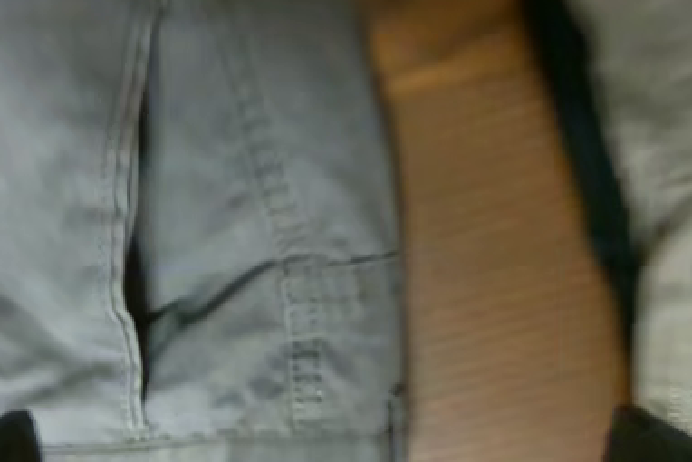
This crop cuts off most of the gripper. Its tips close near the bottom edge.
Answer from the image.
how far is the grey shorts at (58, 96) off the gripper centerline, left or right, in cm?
8.3 centimetres left
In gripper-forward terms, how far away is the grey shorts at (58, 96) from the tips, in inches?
4.6 inches
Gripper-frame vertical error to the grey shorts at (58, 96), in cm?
3.6 centimetres up
